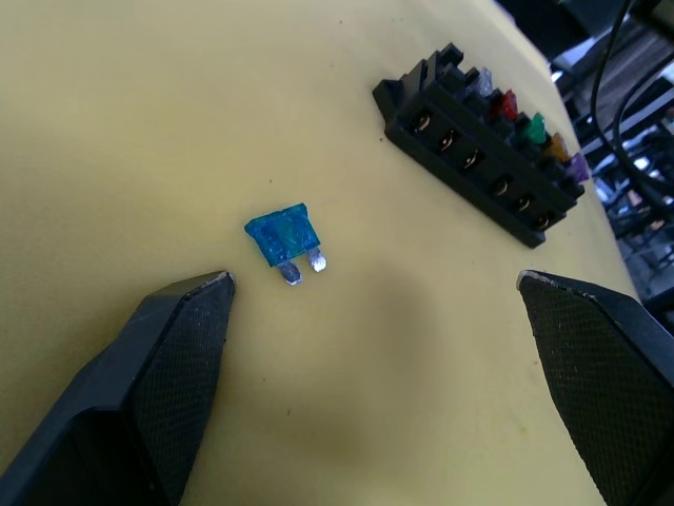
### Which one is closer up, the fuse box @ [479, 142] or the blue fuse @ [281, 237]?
The blue fuse is closer to the camera.

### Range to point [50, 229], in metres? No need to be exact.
The depth is 0.08 m.

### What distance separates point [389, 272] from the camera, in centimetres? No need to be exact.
Around 13 cm.

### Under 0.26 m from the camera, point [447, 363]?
yes

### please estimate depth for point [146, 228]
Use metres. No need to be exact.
0.09 m.

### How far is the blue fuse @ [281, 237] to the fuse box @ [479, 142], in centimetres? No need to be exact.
approx 11 cm

